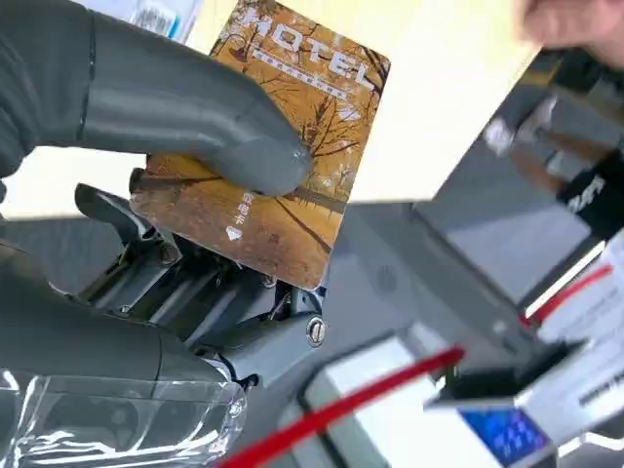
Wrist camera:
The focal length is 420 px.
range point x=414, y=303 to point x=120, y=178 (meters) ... 1.2
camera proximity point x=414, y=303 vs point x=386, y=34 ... point x=386, y=34
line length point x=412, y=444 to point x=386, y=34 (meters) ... 3.1
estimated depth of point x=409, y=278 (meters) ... 1.4
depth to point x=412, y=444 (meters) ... 2.9
